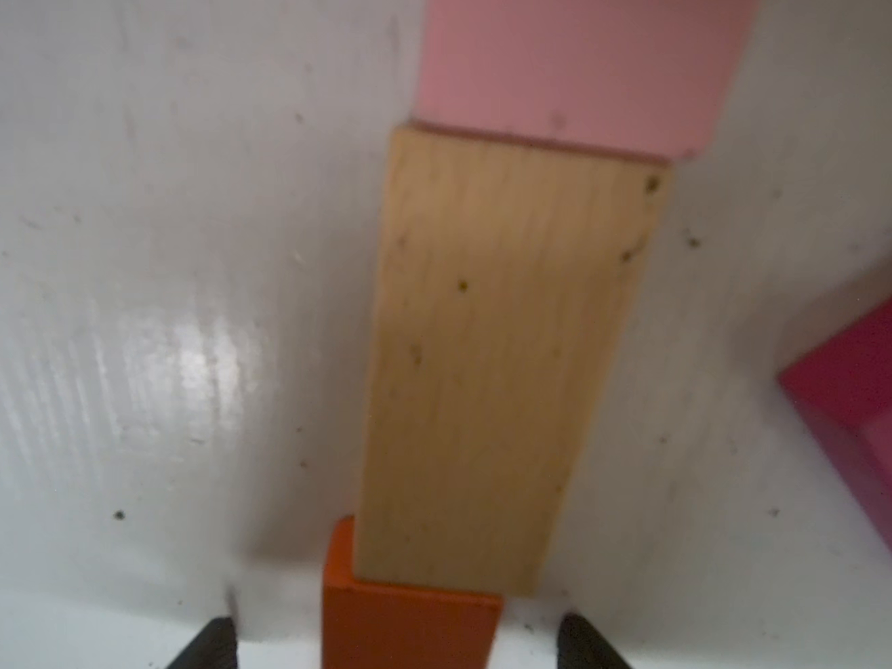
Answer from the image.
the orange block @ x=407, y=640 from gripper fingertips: 0.022 meters
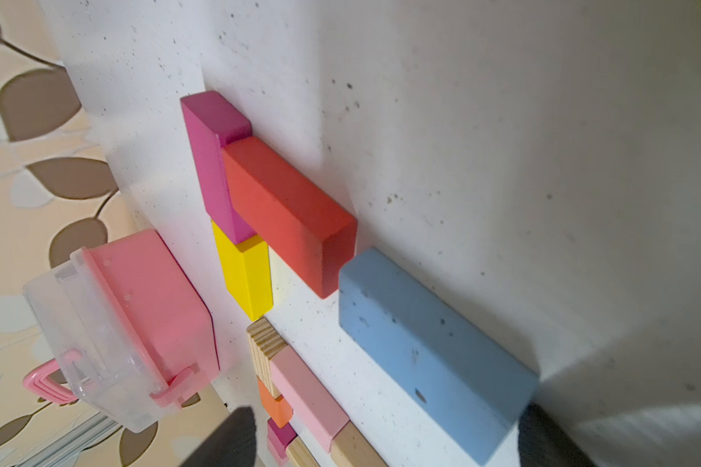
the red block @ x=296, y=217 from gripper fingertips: 0.064 meters
